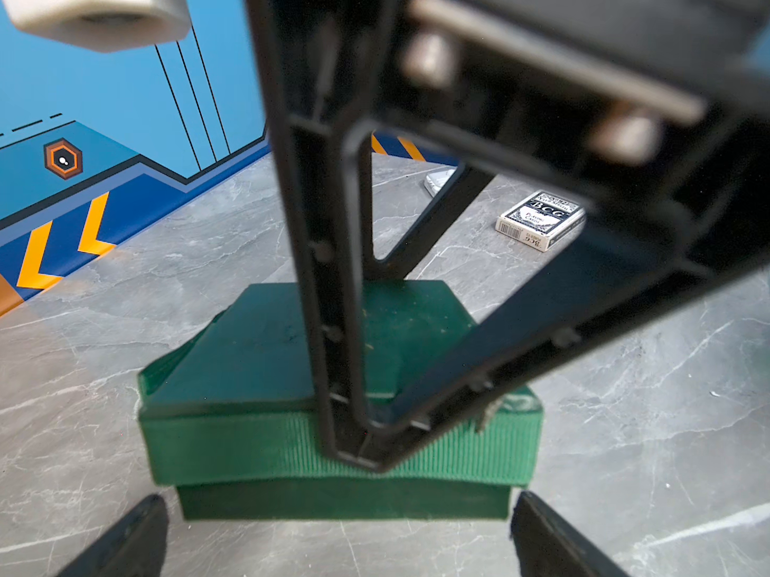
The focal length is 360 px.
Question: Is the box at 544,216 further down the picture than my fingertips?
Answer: no

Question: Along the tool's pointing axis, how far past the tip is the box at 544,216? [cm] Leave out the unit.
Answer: 36.7

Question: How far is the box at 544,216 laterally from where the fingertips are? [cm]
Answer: right: 24.5

